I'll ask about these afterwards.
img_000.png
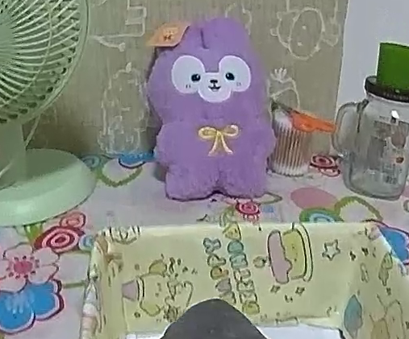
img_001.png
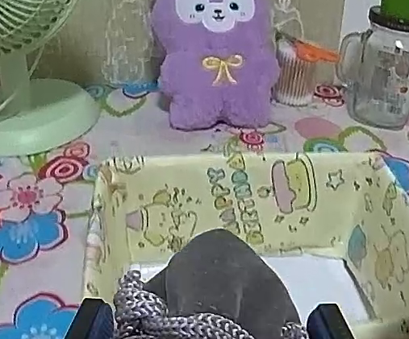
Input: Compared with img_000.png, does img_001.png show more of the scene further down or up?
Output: down
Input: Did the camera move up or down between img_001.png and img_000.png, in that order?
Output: up
